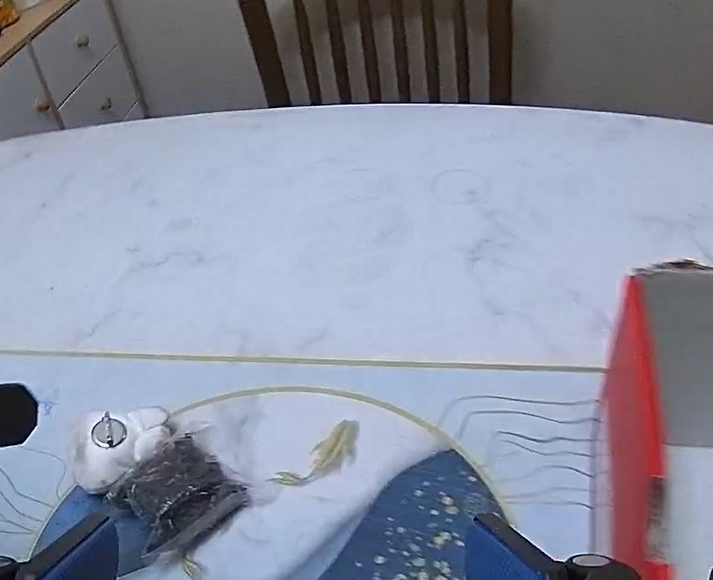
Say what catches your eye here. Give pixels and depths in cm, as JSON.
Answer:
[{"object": "wooden chair", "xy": [375, 24], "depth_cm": 111.7}, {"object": "red box", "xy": [631, 438], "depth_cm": 21.9}, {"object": "white marble table", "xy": [344, 215], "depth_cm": 47.6}]

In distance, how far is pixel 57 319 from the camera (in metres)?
0.435

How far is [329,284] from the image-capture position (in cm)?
42.4

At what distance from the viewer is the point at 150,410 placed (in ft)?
1.122

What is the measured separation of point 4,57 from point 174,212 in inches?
23.84

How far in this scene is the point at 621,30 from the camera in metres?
1.129

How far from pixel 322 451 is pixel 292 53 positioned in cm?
96.8

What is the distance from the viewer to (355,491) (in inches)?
12.33

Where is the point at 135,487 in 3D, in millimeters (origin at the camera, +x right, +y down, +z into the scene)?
(-104, 92, 296)

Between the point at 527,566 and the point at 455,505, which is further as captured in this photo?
the point at 455,505

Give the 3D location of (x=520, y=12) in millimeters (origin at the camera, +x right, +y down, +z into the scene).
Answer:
(306, -511, 1138)

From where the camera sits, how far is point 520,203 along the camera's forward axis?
0.465 metres

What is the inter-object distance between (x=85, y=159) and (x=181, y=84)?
0.778 m

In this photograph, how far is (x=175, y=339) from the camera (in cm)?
40.4

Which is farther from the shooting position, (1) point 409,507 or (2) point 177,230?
(2) point 177,230

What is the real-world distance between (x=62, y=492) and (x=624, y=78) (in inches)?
48.09

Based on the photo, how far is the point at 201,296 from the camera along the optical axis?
43.1 cm

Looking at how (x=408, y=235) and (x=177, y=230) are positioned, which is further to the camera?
(x=177, y=230)
